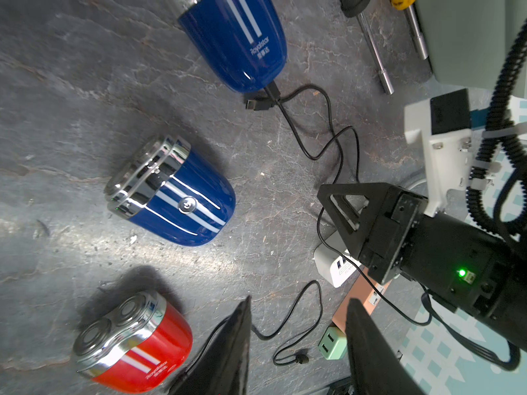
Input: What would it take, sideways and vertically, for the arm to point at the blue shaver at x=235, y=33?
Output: 3.5 cm to the left / 10.7 cm up
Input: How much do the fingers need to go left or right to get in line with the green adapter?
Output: 5.6 cm to the right
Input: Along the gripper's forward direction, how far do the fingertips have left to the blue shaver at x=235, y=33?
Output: 8.8 cm
